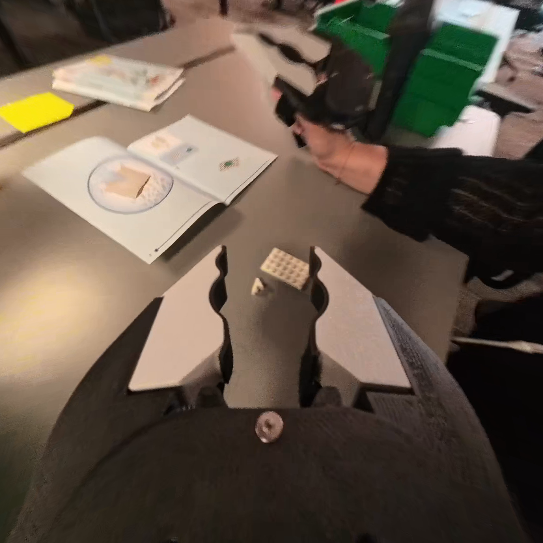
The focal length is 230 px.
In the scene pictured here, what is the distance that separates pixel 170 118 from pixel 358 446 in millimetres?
467

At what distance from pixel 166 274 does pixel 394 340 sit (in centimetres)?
21.7

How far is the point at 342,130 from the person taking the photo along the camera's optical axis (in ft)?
0.923

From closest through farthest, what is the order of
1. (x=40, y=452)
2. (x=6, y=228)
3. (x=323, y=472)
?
(x=323, y=472), (x=40, y=452), (x=6, y=228)

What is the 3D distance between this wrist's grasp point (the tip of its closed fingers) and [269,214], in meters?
0.148

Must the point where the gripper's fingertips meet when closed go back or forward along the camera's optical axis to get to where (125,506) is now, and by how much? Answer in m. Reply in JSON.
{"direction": "back", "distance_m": 0.113}

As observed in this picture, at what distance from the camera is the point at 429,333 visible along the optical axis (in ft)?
0.747

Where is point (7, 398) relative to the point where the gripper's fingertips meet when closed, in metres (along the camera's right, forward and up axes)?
(-0.197, 0.018, -0.110)

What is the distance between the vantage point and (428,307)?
24.2cm

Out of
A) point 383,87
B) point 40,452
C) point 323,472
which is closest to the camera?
point 323,472

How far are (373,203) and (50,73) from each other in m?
0.594

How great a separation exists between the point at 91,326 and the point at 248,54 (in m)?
0.306

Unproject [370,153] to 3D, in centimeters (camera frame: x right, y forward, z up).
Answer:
(12.4, 28.4, 14.7)

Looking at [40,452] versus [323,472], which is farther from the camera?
[40,452]

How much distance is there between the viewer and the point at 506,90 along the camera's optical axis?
756 mm

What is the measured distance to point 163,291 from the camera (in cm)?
22.4

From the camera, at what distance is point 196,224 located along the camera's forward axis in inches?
10.59

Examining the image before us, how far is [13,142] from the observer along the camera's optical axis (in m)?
0.307

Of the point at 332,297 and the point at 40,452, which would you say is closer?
the point at 332,297

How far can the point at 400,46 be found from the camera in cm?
18.3

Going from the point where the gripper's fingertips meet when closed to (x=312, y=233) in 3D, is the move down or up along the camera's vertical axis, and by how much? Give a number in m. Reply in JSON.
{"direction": "up", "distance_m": 0.032}

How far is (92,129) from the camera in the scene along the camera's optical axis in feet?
1.105

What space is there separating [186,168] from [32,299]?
0.219 meters

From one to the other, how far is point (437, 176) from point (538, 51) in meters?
6.157

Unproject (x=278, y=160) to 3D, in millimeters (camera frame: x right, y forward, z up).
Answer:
(11, 343, 167)

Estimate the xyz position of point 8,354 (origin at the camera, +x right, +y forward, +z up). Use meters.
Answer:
(-0.213, 0.184, -0.067)

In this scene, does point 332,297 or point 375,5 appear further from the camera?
point 375,5
